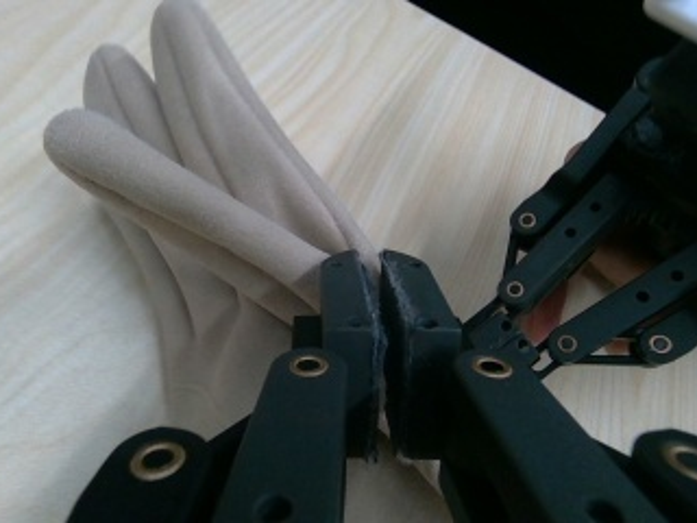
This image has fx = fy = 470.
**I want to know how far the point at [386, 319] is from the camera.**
94 mm

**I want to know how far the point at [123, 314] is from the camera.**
150 mm

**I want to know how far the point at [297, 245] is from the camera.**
115 mm

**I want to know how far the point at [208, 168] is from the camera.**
139 mm

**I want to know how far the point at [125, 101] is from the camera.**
156 mm

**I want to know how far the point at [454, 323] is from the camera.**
79 mm

